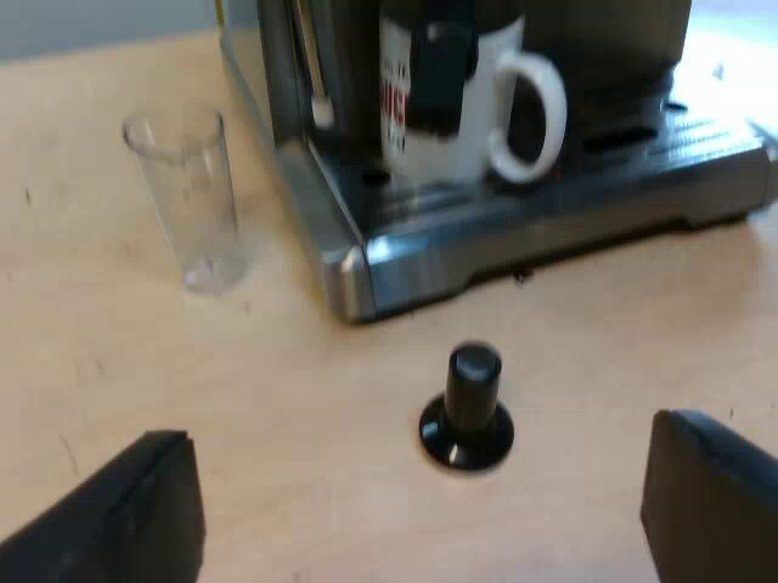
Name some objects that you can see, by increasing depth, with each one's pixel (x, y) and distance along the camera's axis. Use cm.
black coffee tamper: [466, 428]; 36.2 cm
clear plastic cup: [181, 151]; 41.0 cm
white mug: [479, 146]; 43.1 cm
silver espresso machine: [646, 150]; 47.4 cm

